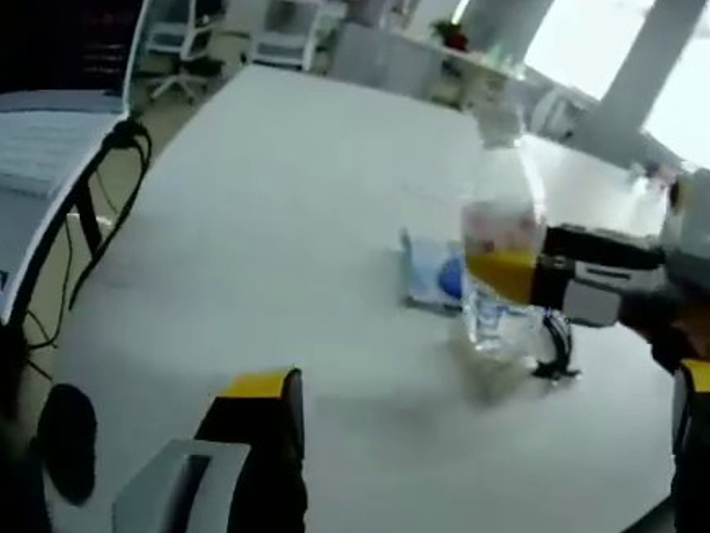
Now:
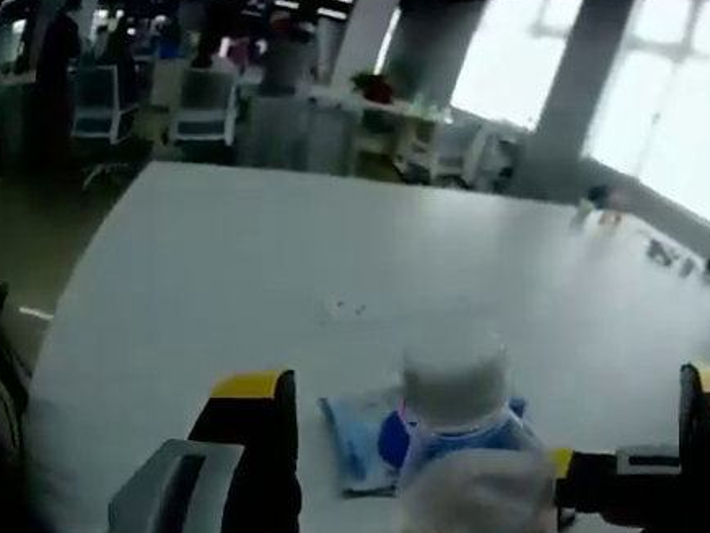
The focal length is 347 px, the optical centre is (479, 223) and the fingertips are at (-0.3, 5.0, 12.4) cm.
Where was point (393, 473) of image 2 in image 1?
[447, 297]
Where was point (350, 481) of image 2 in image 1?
[413, 291]
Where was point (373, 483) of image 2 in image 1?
[431, 297]
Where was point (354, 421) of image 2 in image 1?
[425, 256]
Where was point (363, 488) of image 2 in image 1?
[422, 299]
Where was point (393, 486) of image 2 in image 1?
[445, 305]
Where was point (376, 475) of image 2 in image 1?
[434, 293]
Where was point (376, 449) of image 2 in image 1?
[437, 279]
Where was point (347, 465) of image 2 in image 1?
[413, 280]
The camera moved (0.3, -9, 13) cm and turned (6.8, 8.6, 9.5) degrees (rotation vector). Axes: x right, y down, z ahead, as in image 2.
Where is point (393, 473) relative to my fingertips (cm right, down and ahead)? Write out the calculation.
Match in image 1: (447, 297)
Lens distortion: too large to triangulate
Depth by eye ≈ 26.1 cm
Right of the camera ≈ -8.2 cm
Down from the camera ≈ 23.8 cm
From the fingertips = (right, down, depth) − fingertips = (-8.2, 23.8, 26.1) − (-0.3, 5.0, 12.4) = (-7.9, 18.8, 13.7) cm
Between the fingers? no
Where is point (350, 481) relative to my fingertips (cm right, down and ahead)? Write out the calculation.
Match in image 1: (413, 291)
Lens distortion: too large to triangulate
Depth by eye ≈ 23.1 cm
Right of the camera ≈ -11.5 cm
Down from the camera ≈ 23.1 cm
From the fingertips = (right, down, depth) − fingertips = (-11.5, 23.1, 23.1) − (-0.3, 5.0, 12.4) = (-11.2, 18.1, 10.7) cm
Between the fingers? no
